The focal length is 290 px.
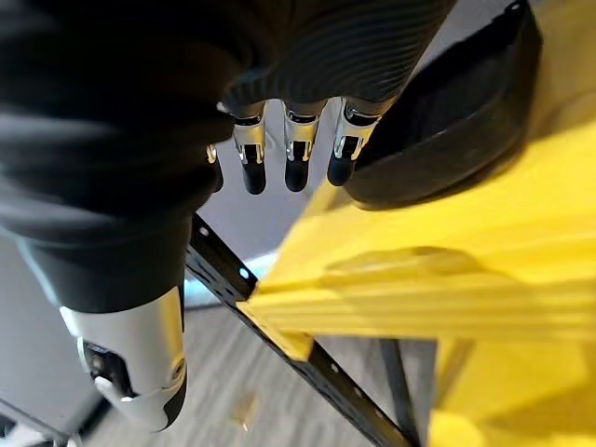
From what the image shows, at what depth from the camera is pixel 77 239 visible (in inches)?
2.18

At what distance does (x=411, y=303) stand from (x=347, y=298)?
4.6cm

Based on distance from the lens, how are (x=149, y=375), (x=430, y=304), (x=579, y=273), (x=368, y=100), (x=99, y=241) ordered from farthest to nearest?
(x=430, y=304) > (x=579, y=273) > (x=368, y=100) > (x=149, y=375) > (x=99, y=241)

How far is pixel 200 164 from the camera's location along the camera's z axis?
0.215ft

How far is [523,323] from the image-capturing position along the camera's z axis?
6.65 inches

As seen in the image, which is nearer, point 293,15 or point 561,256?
point 293,15

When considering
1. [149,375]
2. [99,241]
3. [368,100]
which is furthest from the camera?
[368,100]

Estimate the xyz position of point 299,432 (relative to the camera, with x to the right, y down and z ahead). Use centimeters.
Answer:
(4.8, 55.4, 84.9)

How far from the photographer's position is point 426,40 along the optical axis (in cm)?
8.0

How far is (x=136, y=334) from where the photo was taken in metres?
0.076

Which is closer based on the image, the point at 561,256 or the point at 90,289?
the point at 90,289

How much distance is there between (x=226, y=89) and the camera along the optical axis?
0.063 metres

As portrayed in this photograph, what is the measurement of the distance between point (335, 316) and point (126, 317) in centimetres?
20.1

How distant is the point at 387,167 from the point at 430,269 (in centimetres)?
10.3

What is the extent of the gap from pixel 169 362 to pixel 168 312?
0.74 inches

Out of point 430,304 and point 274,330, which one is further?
point 274,330

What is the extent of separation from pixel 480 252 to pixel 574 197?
58mm

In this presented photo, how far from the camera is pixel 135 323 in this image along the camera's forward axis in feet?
0.242

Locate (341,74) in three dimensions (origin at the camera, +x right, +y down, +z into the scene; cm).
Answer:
(1.7, -4.8, 8.7)

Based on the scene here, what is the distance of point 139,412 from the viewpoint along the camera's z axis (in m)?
0.090

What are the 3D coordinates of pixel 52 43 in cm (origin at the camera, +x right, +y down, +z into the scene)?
(-3.1, -2.7, 4.0)

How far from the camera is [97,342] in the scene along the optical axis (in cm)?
7.5
